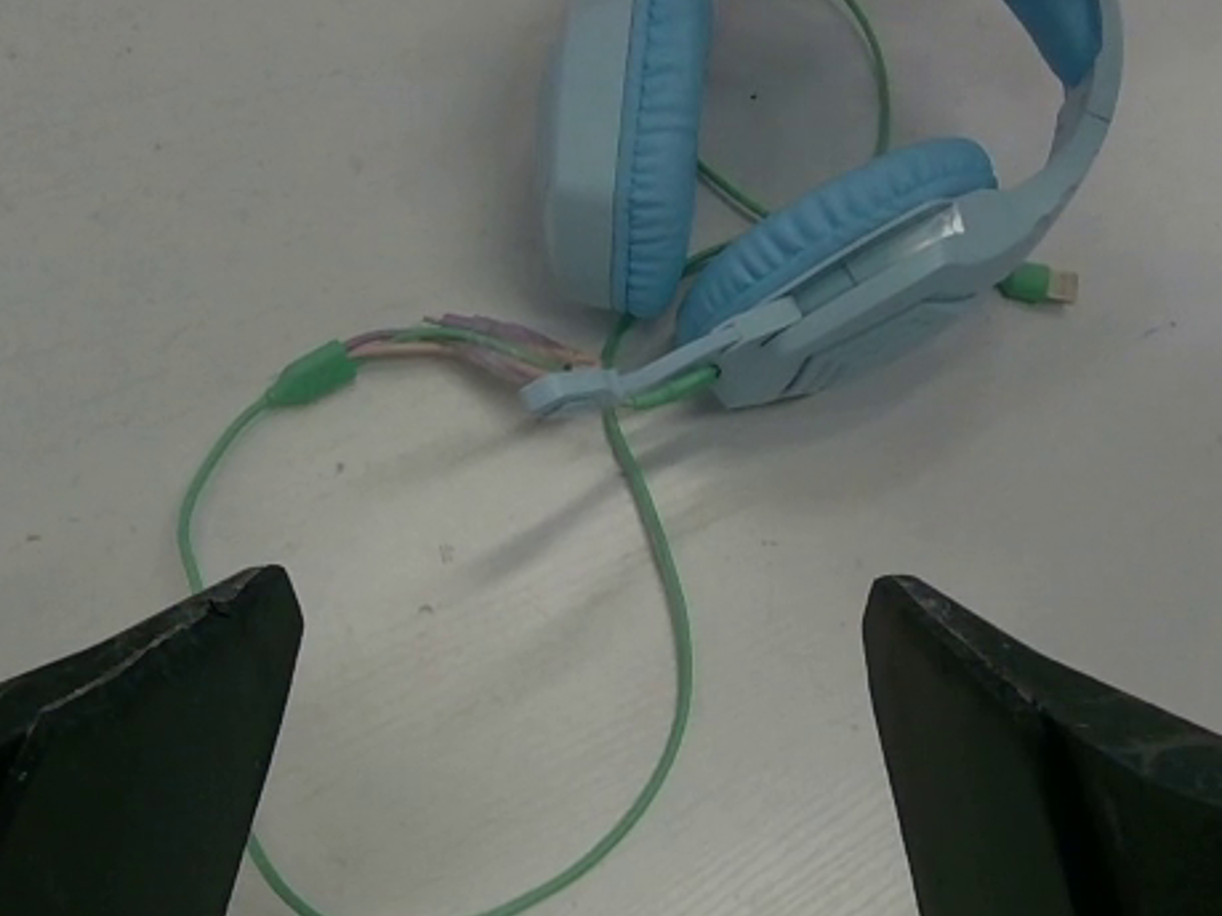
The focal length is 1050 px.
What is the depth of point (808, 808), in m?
0.34
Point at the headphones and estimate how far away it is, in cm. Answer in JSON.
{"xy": [879, 256], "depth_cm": 31.4}
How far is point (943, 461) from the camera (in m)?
0.39
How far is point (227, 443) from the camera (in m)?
0.34
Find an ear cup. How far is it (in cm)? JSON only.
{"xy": [927, 174], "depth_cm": 31.6}
